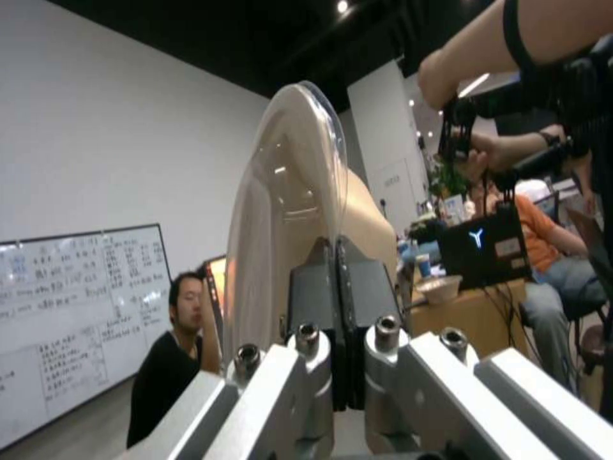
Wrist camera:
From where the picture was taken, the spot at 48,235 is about 7.2ft away.
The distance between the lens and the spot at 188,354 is 5.2ft.
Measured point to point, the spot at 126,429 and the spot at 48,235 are 4.1ft apart.
